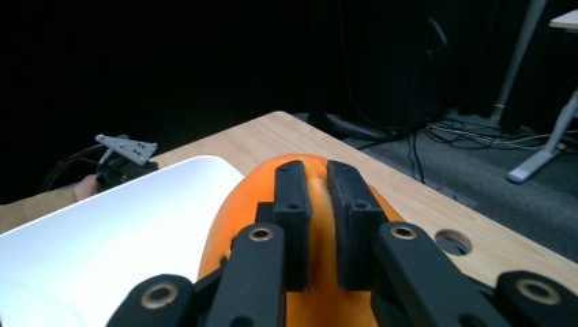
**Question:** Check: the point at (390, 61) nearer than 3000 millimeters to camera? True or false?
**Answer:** True

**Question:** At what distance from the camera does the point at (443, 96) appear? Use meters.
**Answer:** 1.952

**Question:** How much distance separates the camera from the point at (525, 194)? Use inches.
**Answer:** 56.5

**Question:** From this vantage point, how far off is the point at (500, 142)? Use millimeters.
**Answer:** 1802

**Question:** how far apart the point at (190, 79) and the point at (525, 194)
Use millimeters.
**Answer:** 1800

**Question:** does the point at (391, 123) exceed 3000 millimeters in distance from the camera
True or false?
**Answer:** False

